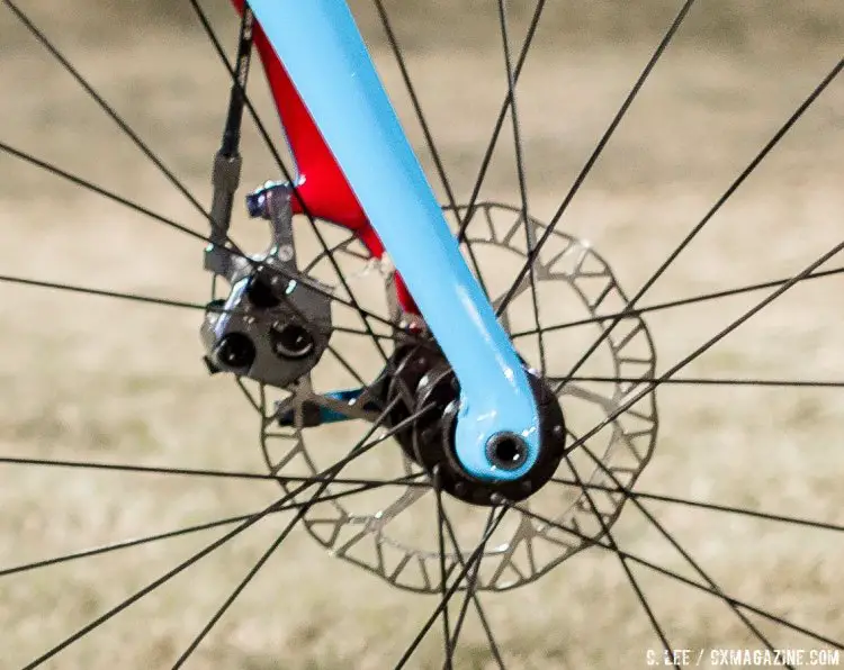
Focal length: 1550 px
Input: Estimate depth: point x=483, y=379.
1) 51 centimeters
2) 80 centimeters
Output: 1
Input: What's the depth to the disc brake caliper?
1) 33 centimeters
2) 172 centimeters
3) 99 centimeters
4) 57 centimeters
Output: 4
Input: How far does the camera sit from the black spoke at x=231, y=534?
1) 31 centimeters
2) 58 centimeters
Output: 2
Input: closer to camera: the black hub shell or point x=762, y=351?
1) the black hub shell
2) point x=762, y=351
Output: 1
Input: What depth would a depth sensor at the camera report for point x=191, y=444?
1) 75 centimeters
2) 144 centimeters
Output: 1
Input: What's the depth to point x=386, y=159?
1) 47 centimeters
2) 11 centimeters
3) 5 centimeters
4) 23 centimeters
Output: 1
